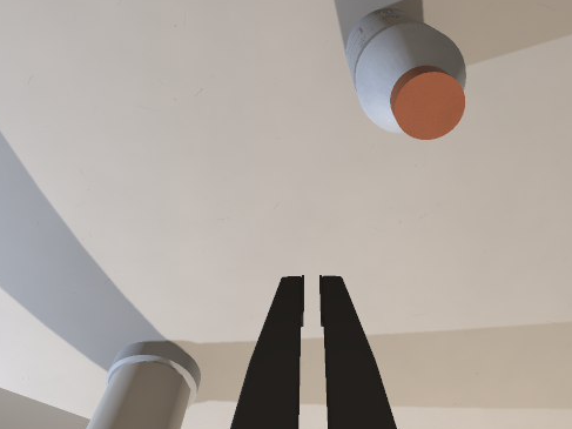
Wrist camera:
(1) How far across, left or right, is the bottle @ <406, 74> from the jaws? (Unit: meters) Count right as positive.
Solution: 0.04
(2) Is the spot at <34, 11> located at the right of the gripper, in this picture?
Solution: Nope.
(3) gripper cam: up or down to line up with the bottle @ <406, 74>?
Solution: up
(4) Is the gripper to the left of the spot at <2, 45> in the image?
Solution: Nope.
